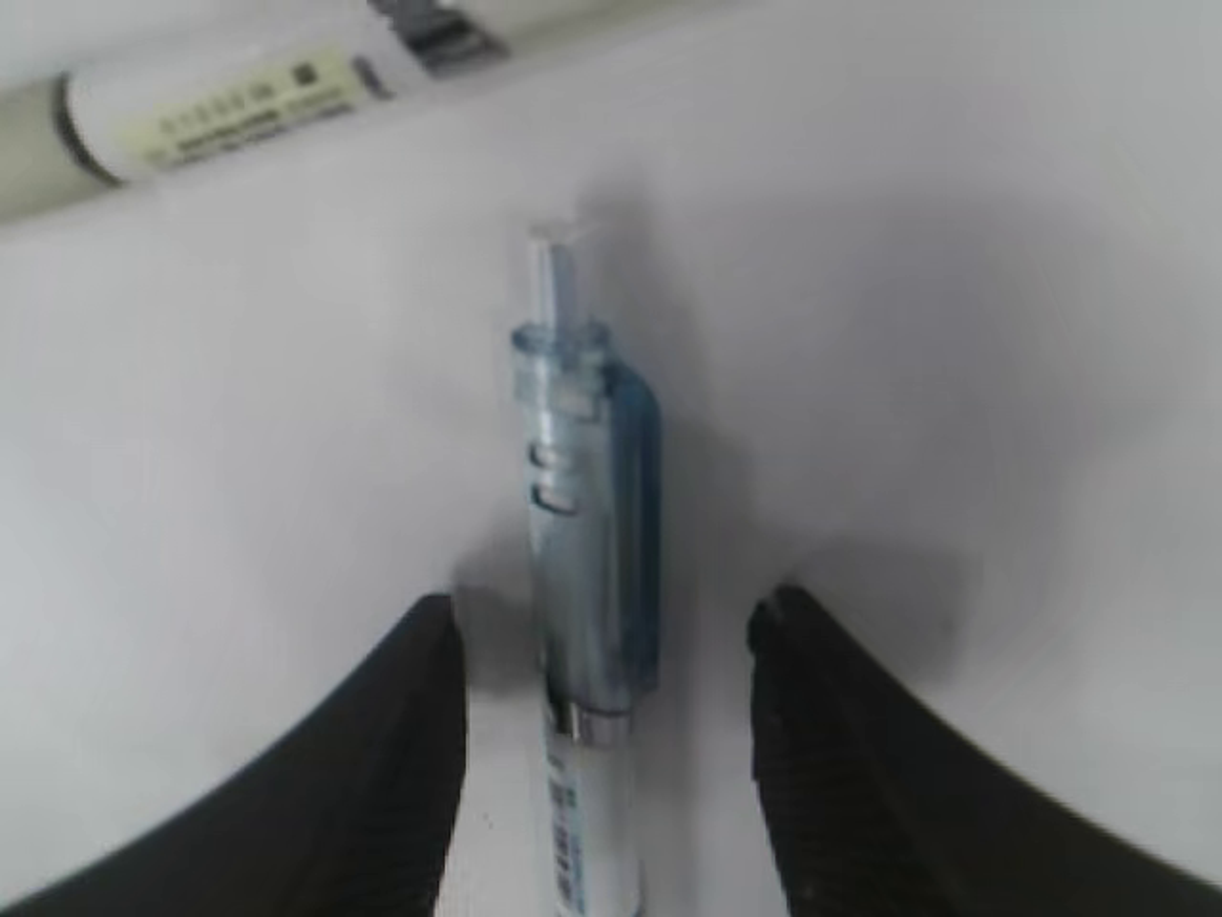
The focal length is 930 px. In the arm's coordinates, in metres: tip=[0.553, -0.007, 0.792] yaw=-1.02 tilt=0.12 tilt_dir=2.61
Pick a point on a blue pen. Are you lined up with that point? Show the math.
Blue pen: pixel (583, 631)
Going straight down, the gripper lands at: (605, 618)
Gap right in the image ≈ -0.002 m
Gap up in the image ≈ 0.006 m
Image right, in the arm's axes = (cos(yaw), sin(yaw)) = (cos(-1.02), sin(-1.02)) = (0.523, -0.852)
Image up, in the arm's axes = (-sin(yaw), cos(yaw)) = (0.852, 0.523)
Move = gap right · image right + gap up · image up = -0.002 · (0.523, -0.852) + 0.006 · (0.852, 0.523) = (0.004, 0.005) m
New position = tip + move = (0.553, -0.007) + (0.004, 0.005) = (0.557, -0.002) m
Length of the move = √(0.004² + 0.005²) = 0.006 m
Lined up (within 0.02 m)? 0.006 < 0.02, so yes
